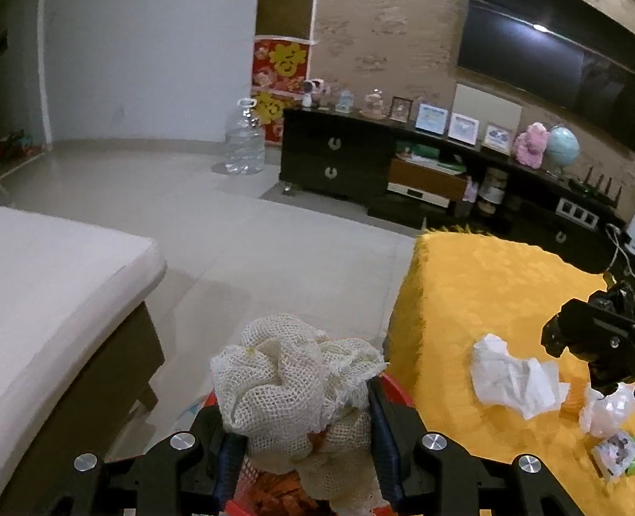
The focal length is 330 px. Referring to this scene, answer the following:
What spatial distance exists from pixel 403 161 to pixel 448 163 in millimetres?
215

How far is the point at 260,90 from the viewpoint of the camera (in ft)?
5.78

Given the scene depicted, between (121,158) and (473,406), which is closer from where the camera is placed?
(473,406)

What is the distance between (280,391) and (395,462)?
35mm

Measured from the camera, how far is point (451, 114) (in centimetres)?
128.5

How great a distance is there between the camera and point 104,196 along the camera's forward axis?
154.4 cm

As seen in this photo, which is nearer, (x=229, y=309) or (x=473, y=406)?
(x=473, y=406)

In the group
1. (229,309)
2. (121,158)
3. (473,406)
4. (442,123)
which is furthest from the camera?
(121,158)

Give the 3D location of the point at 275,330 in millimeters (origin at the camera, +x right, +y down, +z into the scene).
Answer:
(-13, 22, 100)

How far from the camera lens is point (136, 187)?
1.63m

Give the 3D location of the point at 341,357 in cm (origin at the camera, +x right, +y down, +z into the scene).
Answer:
(0.7, 3.0, 9.8)

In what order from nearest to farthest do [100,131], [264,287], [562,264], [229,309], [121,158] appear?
[562,264], [229,309], [264,287], [121,158], [100,131]

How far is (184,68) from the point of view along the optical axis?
181.4 cm

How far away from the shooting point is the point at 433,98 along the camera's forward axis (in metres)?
1.54

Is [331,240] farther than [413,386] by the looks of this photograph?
Yes

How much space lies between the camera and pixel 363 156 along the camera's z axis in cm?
140.3

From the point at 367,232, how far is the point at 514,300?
938mm

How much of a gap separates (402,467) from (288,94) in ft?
6.40

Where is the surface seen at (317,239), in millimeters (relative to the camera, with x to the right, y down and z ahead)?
(-1, -74, 1309)

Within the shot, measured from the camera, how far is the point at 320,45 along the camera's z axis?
1553 millimetres

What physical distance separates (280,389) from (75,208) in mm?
1907

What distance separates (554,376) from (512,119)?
1.63m

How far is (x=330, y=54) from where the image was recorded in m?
1.57
